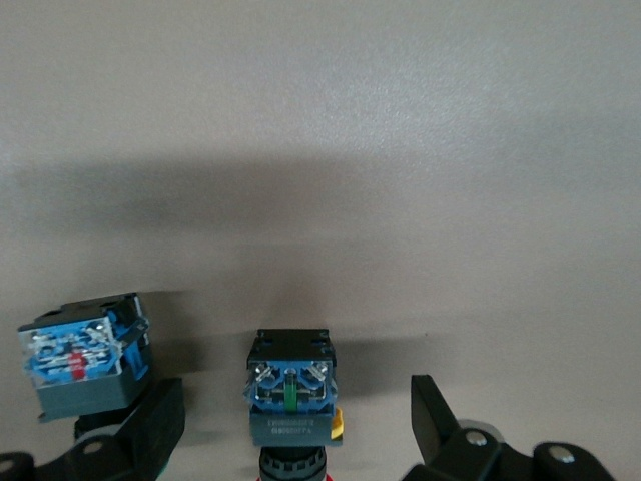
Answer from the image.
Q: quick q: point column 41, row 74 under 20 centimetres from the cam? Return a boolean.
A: true
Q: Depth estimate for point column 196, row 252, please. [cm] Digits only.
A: 16.7
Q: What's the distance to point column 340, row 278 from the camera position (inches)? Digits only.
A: 6.8
